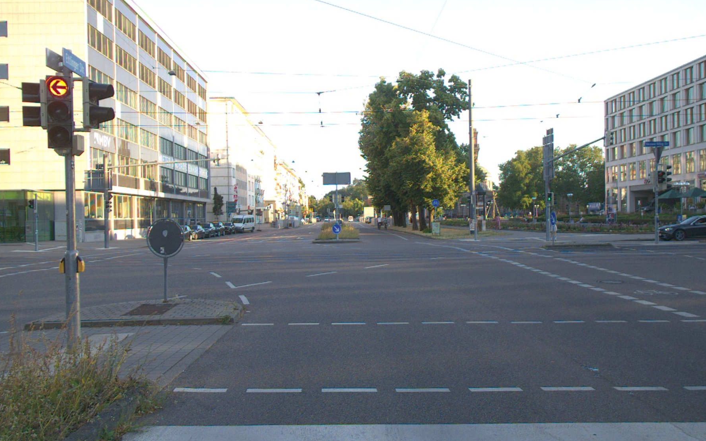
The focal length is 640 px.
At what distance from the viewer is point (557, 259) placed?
21.0 m

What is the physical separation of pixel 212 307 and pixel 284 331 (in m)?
2.12

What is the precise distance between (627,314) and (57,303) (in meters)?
11.0

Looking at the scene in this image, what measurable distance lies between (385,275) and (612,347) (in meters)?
9.50

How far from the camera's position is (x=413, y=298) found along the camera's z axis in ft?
41.7

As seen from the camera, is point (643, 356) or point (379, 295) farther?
point (379, 295)

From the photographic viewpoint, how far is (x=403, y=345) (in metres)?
8.05

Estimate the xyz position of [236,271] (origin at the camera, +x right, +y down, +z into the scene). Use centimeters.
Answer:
(-347, 143, 1906)

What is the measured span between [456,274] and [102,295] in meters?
9.04

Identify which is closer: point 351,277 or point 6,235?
point 351,277

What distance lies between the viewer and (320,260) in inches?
910

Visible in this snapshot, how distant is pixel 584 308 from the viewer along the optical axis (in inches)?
448

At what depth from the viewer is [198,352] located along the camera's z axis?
7.54m

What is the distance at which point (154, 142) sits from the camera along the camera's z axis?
71.7 m

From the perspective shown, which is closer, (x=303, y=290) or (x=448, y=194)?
(x=303, y=290)

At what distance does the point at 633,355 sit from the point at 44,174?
176 ft

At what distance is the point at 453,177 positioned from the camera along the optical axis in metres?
59.5

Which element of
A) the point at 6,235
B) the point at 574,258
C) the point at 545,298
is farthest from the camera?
the point at 6,235

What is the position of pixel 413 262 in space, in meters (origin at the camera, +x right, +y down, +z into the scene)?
(2.04, 1.33, 21.45)

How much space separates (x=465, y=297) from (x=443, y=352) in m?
5.40

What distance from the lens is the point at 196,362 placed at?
7.10 metres

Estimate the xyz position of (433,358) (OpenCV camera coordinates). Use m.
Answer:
(0.93, 1.52, 7.37)

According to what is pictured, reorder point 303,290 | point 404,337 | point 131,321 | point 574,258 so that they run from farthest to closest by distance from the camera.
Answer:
point 574,258
point 303,290
point 131,321
point 404,337
